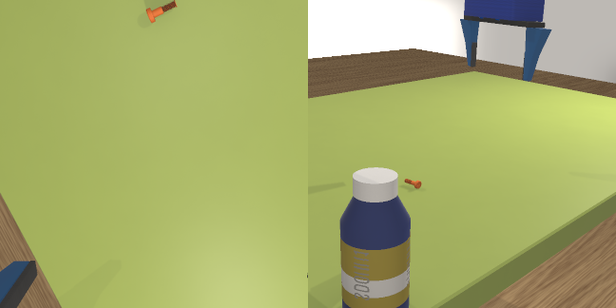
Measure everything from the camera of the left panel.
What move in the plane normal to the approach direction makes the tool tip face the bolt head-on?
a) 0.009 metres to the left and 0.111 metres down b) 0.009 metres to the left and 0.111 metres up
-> b) 0.009 metres to the left and 0.111 metres up
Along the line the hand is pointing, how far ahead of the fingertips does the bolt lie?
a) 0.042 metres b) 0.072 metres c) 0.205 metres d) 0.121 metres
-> d) 0.121 metres
